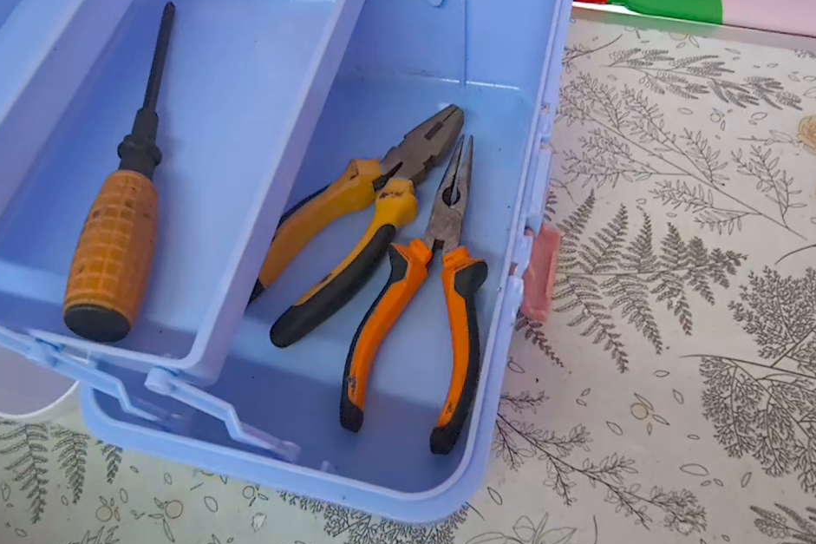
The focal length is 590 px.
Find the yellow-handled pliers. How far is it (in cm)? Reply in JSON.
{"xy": [381, 184], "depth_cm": 31.8}
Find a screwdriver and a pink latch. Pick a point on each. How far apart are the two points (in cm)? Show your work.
Screwdriver: at (108, 278), depth: about 20.4 cm
Pink latch: at (542, 311), depth: about 28.6 cm
Gap in the image plane: about 17.2 cm
Depth gap = 28.6 - 20.4 = 8.2 cm
Distance = sqrt(gap in the image plane^2 + depth gap^2) = sqrt(17.2^2 + 8.2^2) = 19.1 cm
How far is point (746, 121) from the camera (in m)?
0.334
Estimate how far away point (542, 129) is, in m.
0.252
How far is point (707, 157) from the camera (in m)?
0.326
